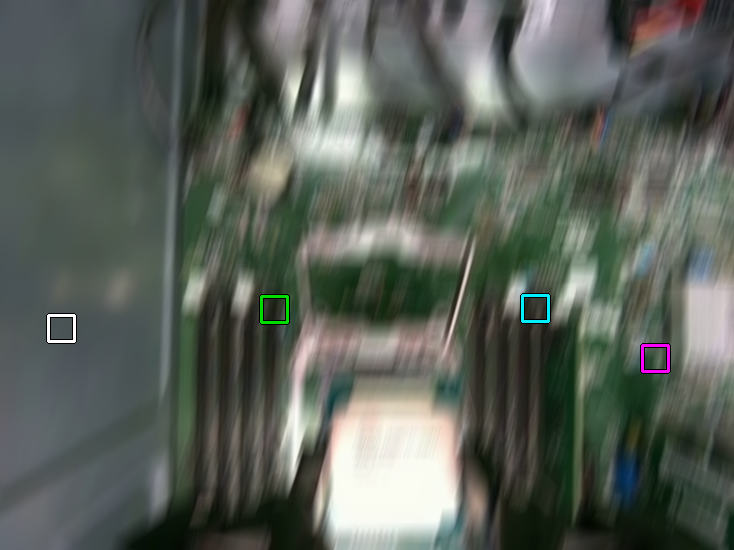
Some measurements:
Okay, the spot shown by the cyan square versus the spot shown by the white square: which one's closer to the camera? the spot shown by the white square
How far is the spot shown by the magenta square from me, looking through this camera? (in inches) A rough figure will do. 8 in
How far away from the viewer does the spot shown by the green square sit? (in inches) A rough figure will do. 8 in
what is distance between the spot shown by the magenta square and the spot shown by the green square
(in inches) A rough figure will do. 7 in
